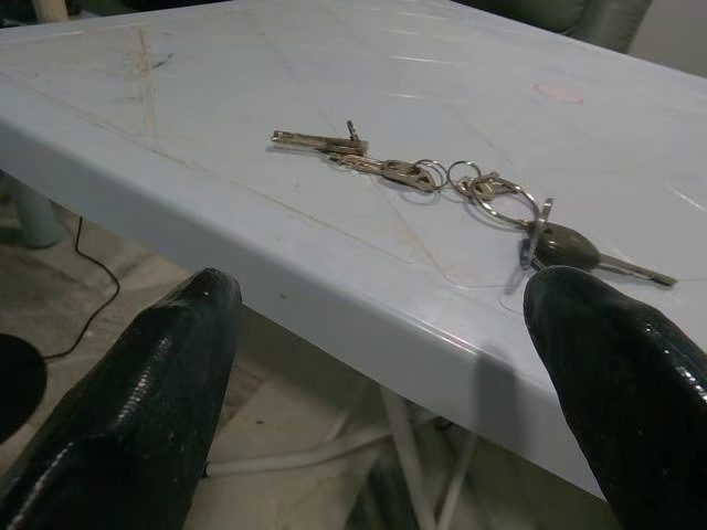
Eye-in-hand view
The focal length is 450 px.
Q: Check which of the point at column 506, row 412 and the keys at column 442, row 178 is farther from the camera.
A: the keys at column 442, row 178
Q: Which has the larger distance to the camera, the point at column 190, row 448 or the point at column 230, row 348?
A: the point at column 230, row 348
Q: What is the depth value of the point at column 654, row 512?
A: 63 millimetres
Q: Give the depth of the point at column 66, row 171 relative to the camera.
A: 228 millimetres
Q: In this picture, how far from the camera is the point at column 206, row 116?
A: 251 millimetres
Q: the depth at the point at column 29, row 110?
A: 232 millimetres
